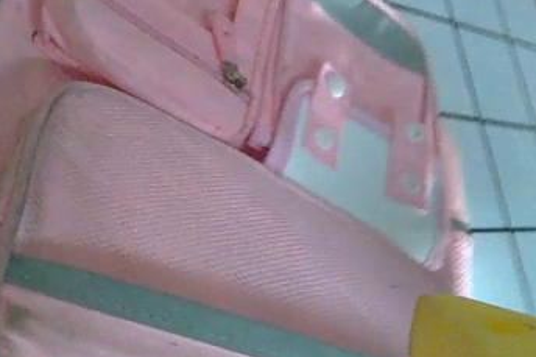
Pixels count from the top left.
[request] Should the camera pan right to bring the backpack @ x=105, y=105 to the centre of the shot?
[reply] no
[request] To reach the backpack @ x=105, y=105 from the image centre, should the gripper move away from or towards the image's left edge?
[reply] towards
